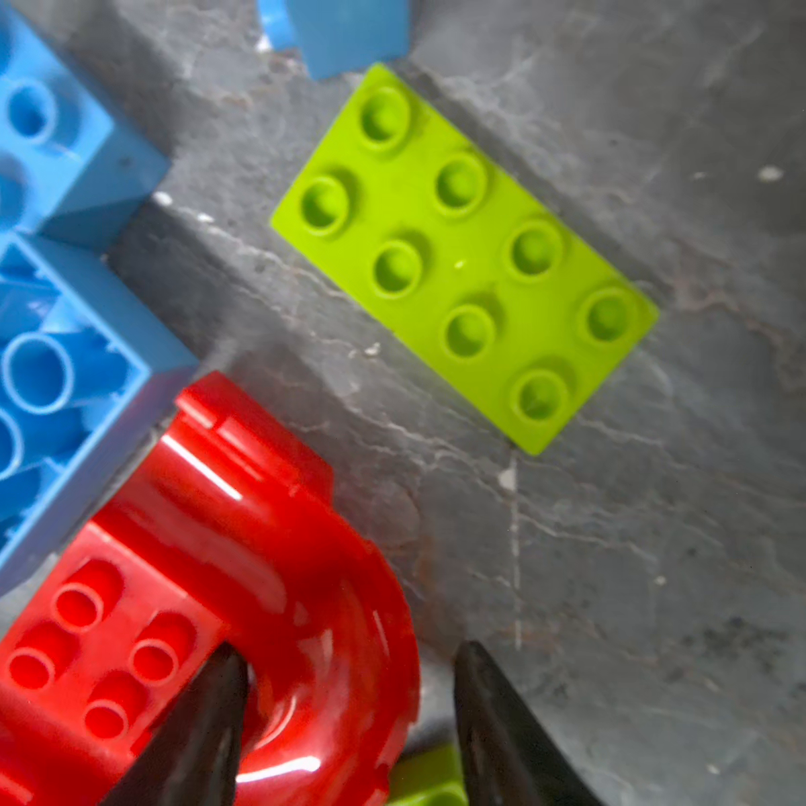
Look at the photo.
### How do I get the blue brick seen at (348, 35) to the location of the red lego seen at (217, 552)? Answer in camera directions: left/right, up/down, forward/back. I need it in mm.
24 to the left, 84 down, 8 forward

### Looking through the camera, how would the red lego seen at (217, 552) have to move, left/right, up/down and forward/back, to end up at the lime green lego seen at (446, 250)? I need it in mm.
41 to the right, 51 up, 5 back

